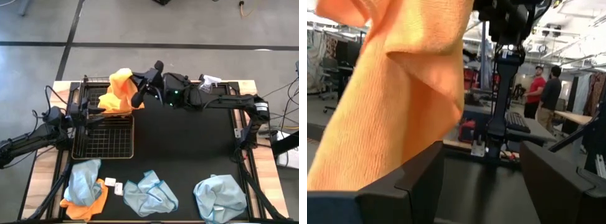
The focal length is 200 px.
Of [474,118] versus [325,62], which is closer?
[474,118]

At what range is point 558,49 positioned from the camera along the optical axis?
4932 mm

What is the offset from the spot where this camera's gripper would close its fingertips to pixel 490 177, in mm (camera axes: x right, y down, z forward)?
(93, 190, 535)

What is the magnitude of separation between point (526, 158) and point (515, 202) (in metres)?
0.48

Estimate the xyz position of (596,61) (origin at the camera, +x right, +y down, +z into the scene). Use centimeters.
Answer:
(329.6, -119.7, 459.2)

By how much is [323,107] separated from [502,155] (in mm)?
4638

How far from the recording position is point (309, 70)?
457.2 centimetres

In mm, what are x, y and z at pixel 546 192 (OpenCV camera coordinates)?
(35, 31, 76)

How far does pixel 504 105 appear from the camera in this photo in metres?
0.70

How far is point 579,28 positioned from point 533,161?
571.1 centimetres

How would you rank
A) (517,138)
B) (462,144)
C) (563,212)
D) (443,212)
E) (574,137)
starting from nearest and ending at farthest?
(563,212)
(443,212)
(574,137)
(462,144)
(517,138)

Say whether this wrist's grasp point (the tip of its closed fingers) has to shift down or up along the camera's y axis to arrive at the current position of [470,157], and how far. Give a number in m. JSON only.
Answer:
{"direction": "down", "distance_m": 0.157}

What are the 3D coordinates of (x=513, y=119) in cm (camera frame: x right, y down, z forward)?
(36.5, 4.6, 127.5)

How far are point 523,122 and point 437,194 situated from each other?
122.3cm

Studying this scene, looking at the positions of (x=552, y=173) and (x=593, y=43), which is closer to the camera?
(x=552, y=173)

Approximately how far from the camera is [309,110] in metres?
3.95

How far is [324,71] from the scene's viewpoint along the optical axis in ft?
15.85

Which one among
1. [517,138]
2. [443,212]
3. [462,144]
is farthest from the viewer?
[517,138]

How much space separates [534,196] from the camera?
0.281 feet

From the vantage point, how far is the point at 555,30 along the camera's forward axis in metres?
4.84

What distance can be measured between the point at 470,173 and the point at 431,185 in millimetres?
599

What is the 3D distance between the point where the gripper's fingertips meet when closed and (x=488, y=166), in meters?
0.65

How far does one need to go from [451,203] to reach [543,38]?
5386 mm

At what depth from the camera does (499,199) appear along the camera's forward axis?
1.709 ft

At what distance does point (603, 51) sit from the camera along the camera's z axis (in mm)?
4459

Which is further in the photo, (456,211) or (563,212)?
(456,211)

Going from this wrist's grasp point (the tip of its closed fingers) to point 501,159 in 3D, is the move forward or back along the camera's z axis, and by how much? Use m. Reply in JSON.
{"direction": "forward", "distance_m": 0.654}
